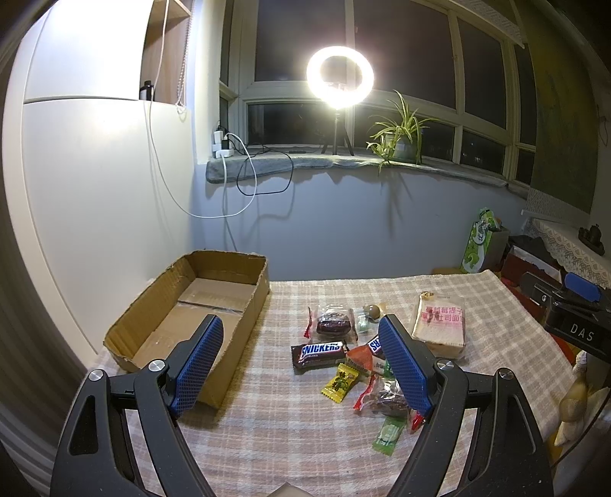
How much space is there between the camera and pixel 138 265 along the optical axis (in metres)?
0.423

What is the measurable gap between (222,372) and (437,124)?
6.277 feet

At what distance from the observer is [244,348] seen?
30.0cm

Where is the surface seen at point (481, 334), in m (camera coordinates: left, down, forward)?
(-0.308, 0.137, 0.296)

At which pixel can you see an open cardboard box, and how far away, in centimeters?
(244,317), 28.1 centimeters

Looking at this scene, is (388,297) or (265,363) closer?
(265,363)

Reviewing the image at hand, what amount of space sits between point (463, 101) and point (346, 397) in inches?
80.34

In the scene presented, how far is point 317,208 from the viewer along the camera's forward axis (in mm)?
810

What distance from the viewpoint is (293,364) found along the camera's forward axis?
27.9 cm

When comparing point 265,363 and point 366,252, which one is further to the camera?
point 366,252

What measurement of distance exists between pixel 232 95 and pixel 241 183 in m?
0.811

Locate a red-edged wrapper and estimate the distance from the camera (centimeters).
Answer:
[386, 400], 21.0 centimeters

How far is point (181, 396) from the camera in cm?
6.3

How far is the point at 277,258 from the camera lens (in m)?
0.893

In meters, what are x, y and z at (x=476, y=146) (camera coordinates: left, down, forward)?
(-1.425, -0.883, 1.372)

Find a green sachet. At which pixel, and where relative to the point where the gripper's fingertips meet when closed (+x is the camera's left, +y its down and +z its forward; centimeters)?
(390, 434), offset (-9.5, 15.8, 5.4)

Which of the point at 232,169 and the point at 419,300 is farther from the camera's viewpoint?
the point at 232,169

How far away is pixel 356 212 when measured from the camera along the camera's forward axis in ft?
2.697

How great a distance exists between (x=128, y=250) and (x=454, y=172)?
3.543 ft

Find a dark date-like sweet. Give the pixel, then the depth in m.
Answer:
(332,325), 0.316 m

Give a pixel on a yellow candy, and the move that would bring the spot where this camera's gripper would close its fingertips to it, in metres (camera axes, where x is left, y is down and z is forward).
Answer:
[340,383], offset (-0.047, 0.119, 0.118)

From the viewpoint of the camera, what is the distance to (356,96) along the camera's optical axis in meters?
0.758
